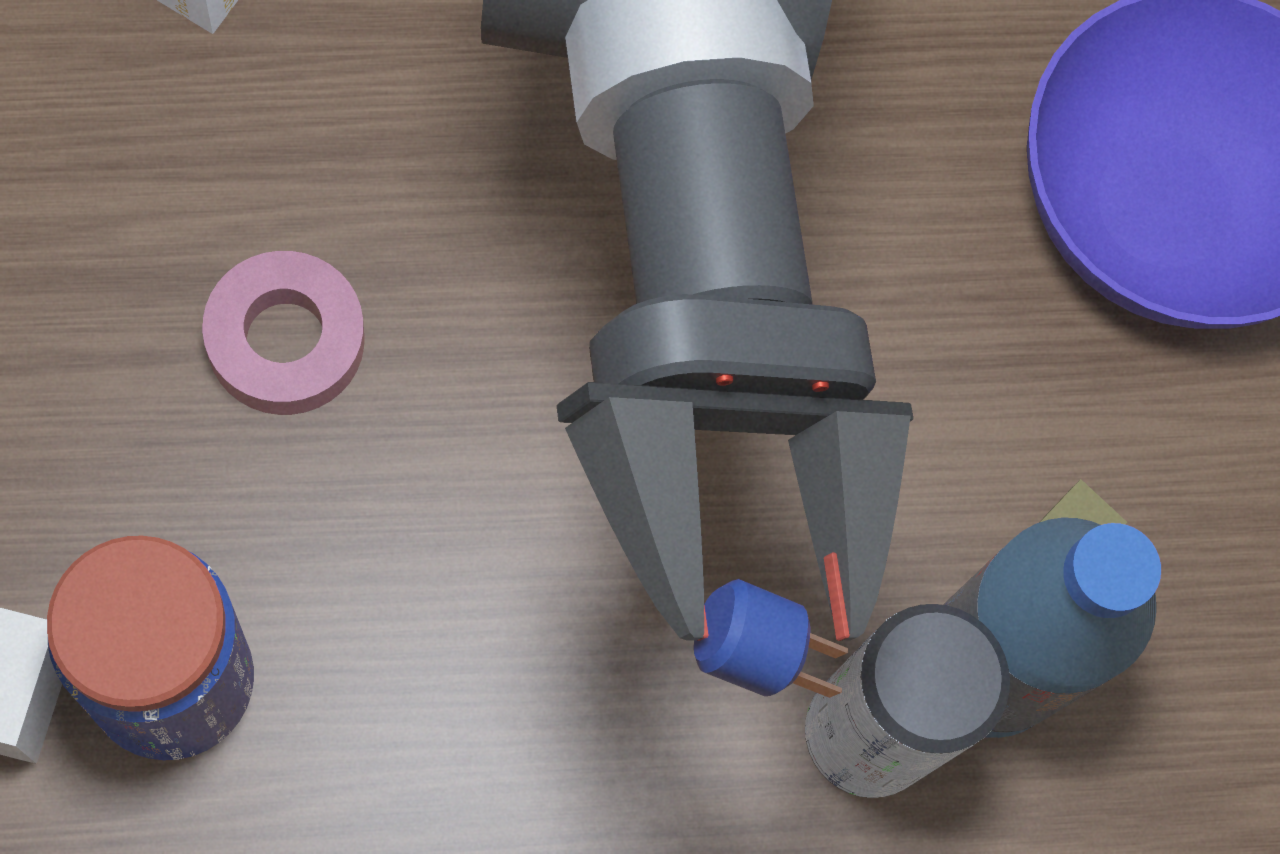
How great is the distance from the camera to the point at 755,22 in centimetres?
69.8

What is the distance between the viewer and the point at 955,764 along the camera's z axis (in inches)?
36.78

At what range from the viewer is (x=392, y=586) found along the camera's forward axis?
3.064ft

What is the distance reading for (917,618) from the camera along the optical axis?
811 mm

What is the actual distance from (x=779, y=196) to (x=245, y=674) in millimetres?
310

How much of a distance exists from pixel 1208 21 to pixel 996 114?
0.10 metres

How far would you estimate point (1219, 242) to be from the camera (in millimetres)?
1004

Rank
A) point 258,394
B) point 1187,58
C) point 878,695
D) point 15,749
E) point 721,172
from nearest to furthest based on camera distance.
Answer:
point 721,172 → point 878,695 → point 15,749 → point 258,394 → point 1187,58

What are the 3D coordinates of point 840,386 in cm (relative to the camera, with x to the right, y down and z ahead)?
(6.0, -1.2, 69.2)

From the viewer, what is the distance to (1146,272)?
3.268ft

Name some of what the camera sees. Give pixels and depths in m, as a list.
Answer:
- bottle (1064, 611): 0.793 m
- plug (760, 641): 0.654 m

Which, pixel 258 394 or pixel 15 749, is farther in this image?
pixel 258 394

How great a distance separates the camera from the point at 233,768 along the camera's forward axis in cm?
90.8

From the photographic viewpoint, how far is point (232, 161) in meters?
0.98

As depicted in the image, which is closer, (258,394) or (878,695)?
(878,695)

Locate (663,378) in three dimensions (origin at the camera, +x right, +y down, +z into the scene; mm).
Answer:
(7, -14, 664)

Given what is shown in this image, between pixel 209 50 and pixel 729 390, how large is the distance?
40.4cm

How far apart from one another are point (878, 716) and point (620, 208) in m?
0.28
